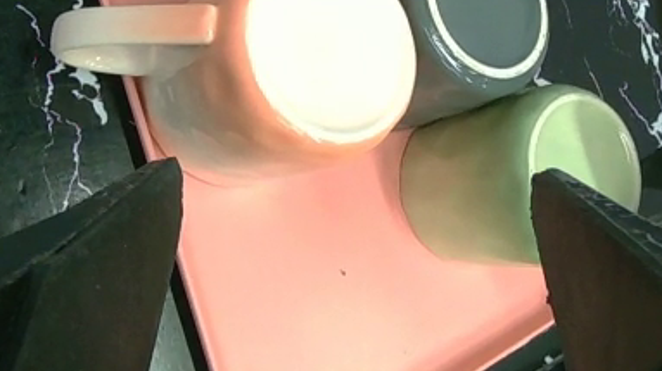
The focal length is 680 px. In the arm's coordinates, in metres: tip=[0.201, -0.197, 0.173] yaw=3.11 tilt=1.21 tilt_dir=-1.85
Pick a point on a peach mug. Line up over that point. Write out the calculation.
Peach mug: at (324, 45)
Going straight down, the gripper lands at: (150, 226)
Error right in the image ≈ 0.028 m
Error up in the image ≈ 0.059 m
Image right, in the arm's axes = (cos(yaw), sin(yaw)) = (cos(3.11), sin(3.11)) = (-1.000, 0.032)
Image up, in the arm's axes = (-sin(yaw), cos(yaw)) = (-0.032, -1.000)
Move = error right × image right + error up × image up = 0.028 × (-1.000, 0.032) + 0.059 × (-0.032, -1.000) = (-0.030, -0.058) m
Goal = tip + move = (0.201, -0.197) + (-0.030, -0.058) = (0.171, -0.255) m
Distance to move = √((-0.030)² + (-0.058)²) = 0.065 m
Lined up before the move (within 0.02 m)? 0.065 ≥ 0.02, so no
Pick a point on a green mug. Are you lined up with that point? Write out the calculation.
Green mug: at (514, 183)
Going straight down, the gripper lands at: (150, 226)
Error right in the image ≈ 0.129 m
Error up in the image ≈ 0.020 m
Image right, in the arm's axes = (cos(yaw), sin(yaw)) = (cos(3.11), sin(3.11)) = (-1.000, 0.032)
Image up, in the arm's axes = (-sin(yaw), cos(yaw)) = (-0.032, -1.000)
Move = error right × image right + error up × image up = 0.129 × (-1.000, 0.032) + 0.020 × (-0.032, -1.000) = (-0.130, -0.016) m
Goal = tip + move = (0.201, -0.197) + (-0.130, -0.016) = (0.071, -0.213) m
Distance to move = √((-0.130)² + (-0.016)²) = 0.131 m
Lined up (within 0.02 m)? 0.131 ≥ 0.02, so no
